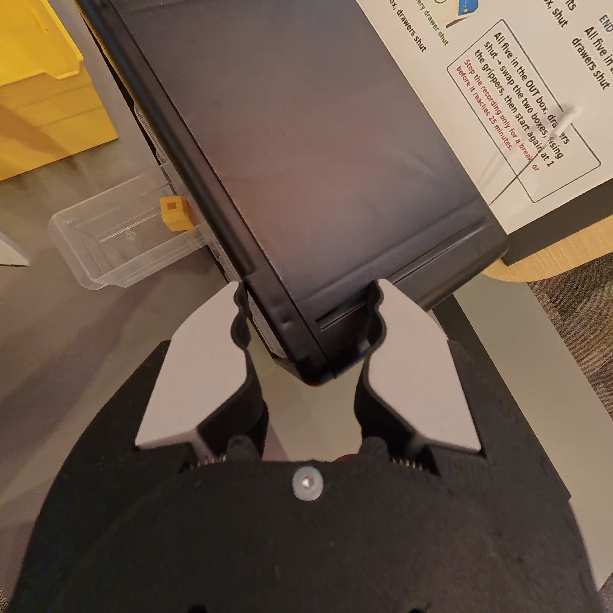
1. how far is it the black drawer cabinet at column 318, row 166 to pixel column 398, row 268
About 7.4 centimeters, straight-line.
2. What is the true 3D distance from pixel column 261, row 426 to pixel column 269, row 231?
Looks like 26.5 centimeters.
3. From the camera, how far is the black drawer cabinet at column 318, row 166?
That's 14.6 centimeters.
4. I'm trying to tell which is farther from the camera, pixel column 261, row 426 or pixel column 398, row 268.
Pixel column 261, row 426 sits farther back.
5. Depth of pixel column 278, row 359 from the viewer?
23.8 centimeters, roughly.
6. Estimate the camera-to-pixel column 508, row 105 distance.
Maybe 19.3 centimeters.
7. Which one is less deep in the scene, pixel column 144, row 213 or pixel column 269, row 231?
Pixel column 269, row 231, it seems.
